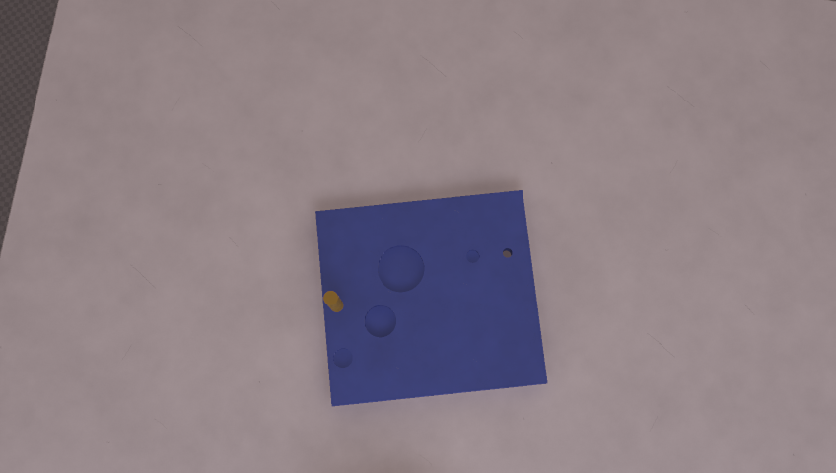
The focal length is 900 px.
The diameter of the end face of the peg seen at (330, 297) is 1.4 centimetres.
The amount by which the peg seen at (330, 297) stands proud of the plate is 5.9 centimetres.
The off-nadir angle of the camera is 11 degrees.
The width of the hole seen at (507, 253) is 1.0 centimetres.
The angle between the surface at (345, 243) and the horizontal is 0 degrees.
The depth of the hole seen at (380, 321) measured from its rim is 0.7 centimetres.
